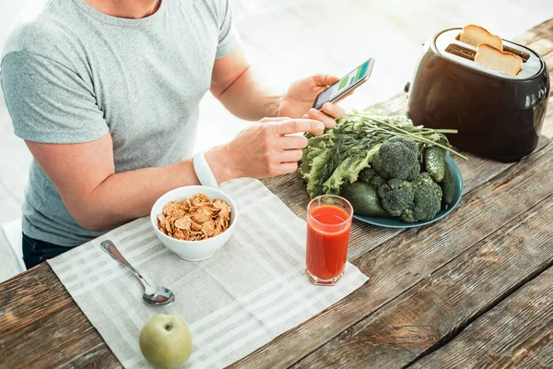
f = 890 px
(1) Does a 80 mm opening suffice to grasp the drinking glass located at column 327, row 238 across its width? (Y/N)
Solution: Y
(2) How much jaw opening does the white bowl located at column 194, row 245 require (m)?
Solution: 0.117 m or so.
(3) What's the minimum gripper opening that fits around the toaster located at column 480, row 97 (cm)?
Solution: About 23.9 cm.
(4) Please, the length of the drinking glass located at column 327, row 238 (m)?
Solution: I make the drinking glass located at column 327, row 238 about 0.131 m.
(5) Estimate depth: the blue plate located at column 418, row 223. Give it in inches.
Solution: Approximately 55.5 in.
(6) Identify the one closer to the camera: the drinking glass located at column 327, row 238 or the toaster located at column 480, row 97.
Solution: The drinking glass.
